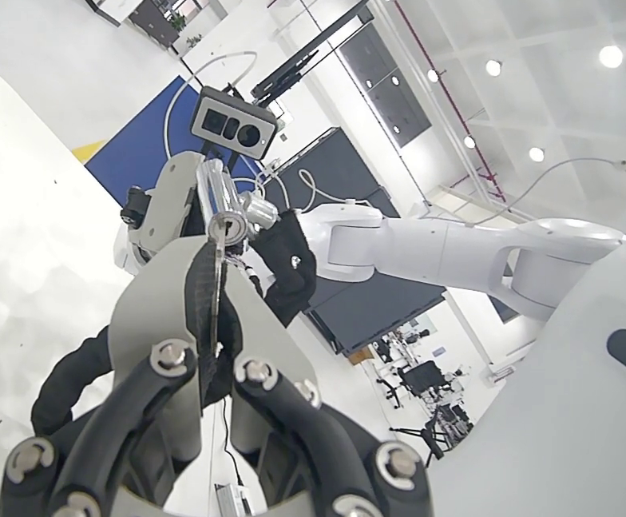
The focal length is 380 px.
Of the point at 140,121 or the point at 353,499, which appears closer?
the point at 353,499

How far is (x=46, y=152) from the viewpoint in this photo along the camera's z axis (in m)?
0.554

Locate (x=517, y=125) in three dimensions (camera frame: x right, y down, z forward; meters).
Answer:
(2.876, -1.894, 6.231)

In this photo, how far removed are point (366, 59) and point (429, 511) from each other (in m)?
7.284

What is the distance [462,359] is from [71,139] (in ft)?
18.981

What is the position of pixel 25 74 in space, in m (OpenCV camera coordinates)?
(-1.725, -1.151, 1.995)

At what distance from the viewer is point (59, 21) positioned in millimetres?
3187

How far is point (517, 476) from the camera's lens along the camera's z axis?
13.92 inches

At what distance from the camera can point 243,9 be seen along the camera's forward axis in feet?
20.543

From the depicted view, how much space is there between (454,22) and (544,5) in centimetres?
145.4

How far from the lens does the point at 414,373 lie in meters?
5.933

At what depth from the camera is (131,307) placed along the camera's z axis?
0.097 meters

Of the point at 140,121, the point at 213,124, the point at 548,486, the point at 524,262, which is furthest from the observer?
the point at 140,121

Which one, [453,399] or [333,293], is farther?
[453,399]

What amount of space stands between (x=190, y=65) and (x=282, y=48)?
1588mm

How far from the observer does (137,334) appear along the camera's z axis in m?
0.094

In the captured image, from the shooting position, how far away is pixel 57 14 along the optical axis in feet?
10.679

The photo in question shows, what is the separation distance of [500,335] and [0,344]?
6.587m

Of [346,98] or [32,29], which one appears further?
[346,98]

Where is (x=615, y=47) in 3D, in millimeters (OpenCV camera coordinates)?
(2944, -2060, 4294)

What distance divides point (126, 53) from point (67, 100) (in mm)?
2736

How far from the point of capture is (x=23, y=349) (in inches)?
11.74

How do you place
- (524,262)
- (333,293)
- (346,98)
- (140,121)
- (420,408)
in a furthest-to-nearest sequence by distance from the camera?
1. (346,98)
2. (420,408)
3. (333,293)
4. (140,121)
5. (524,262)
